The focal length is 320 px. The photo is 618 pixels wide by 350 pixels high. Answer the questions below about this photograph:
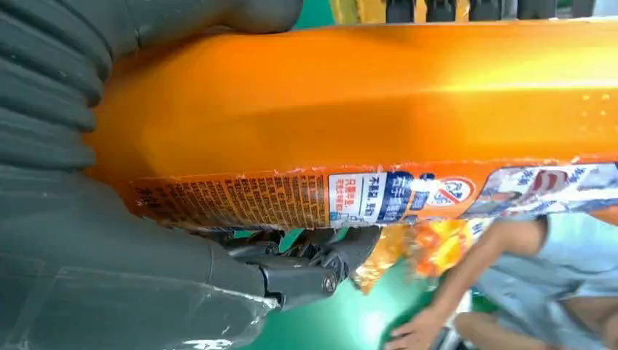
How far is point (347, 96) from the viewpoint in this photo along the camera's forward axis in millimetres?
85

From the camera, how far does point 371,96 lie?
8.5 cm

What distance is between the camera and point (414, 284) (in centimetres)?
63.0

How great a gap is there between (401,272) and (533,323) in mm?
475

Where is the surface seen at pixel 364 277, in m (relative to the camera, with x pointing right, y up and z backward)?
(0.086, -0.157, -0.493)

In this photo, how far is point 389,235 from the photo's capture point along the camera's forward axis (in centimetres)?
50.6

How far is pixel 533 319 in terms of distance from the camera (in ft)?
2.559

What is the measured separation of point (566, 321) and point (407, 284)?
43.6cm

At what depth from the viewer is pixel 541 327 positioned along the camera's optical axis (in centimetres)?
76.7

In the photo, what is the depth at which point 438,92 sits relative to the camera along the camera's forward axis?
84 millimetres

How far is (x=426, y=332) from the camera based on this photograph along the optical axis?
2.106 feet

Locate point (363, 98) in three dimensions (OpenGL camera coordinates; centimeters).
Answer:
(1.5, 2.1, -8.5)

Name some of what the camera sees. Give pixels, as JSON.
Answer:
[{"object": "bottle", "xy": [365, 94]}]
